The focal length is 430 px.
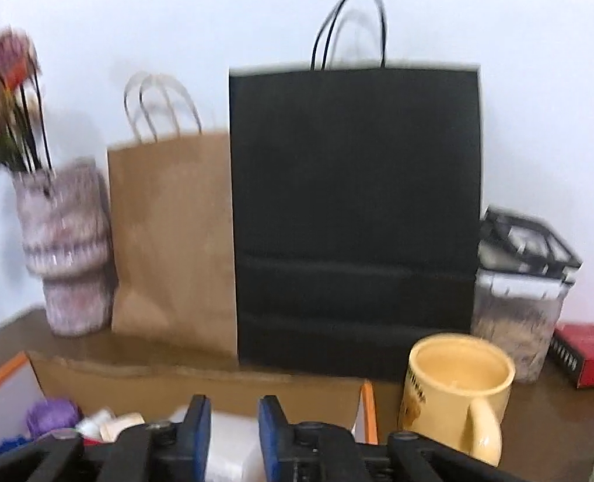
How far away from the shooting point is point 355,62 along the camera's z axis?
484 millimetres

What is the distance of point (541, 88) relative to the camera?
438mm

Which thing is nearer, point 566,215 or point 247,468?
point 247,468

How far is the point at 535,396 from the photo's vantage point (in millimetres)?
402

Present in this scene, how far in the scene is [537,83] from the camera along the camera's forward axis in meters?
0.437

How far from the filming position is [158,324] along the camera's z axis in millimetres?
539

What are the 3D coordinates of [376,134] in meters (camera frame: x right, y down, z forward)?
(0.076, -0.101, 0.399)

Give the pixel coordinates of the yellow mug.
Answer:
(458, 390)

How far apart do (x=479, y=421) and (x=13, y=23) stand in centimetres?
84.7

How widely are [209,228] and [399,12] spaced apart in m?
0.348

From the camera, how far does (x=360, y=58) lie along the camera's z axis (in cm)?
48.2

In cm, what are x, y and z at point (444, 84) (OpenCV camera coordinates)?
(13.9, -14.7, 37.0)

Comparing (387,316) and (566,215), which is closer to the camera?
(387,316)

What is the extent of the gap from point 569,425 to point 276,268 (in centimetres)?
35.4

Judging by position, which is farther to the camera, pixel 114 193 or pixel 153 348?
pixel 114 193

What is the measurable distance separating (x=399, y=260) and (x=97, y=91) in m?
0.481

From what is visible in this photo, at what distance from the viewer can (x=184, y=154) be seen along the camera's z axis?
0.505m

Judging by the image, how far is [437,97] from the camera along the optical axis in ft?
1.230
